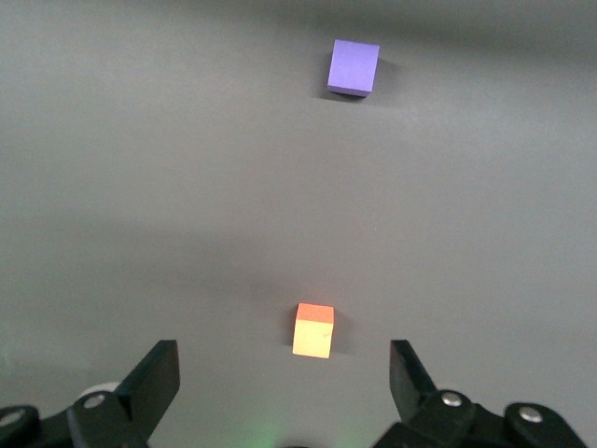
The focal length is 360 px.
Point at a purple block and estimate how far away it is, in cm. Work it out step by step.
Location: (353, 67)
Endpoints: (349, 93), (357, 43)
Apparent size = √((357 − 349)² + (93 − 43)²) = 51 px
Actual size ≈ 6.6 cm
Depth = focal length × actual size / apparent size = 360 × 6.6 / 51 = 46.6 cm
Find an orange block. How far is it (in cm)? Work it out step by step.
Location: (313, 326)
Endpoints: (310, 355), (316, 305)
Apparent size = √((316 − 310)² + (355 − 305)²) = 50 px
Actual size ≈ 8.2 cm
Depth = focal length × actual size / apparent size = 360 × 8.2 / 50 = 59.0 cm
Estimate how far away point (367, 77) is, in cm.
49.5
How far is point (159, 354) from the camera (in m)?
0.14
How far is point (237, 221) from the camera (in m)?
0.61
